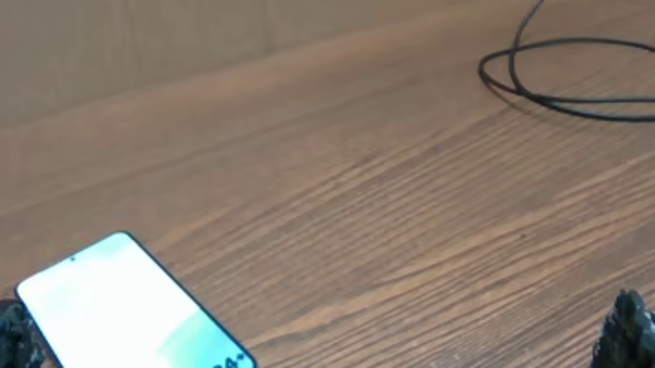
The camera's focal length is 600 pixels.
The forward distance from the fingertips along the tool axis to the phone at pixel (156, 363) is 137 millimeters.
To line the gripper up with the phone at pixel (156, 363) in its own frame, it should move 83 millimeters to the left and 160 millimeters down.
